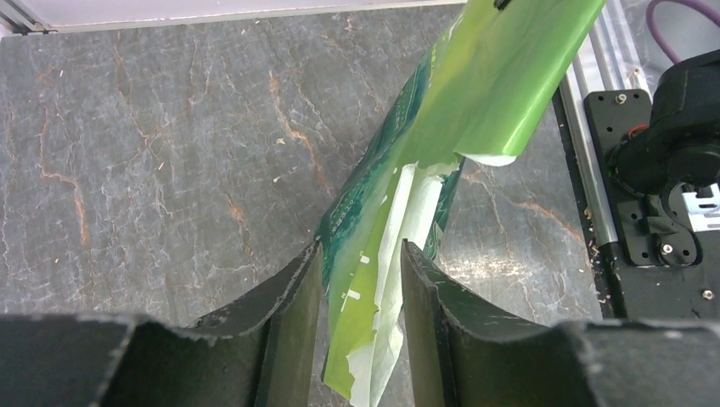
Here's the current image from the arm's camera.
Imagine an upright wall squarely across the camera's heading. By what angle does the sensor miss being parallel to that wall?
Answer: 72 deg
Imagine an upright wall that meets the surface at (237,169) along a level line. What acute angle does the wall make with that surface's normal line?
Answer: 0 deg
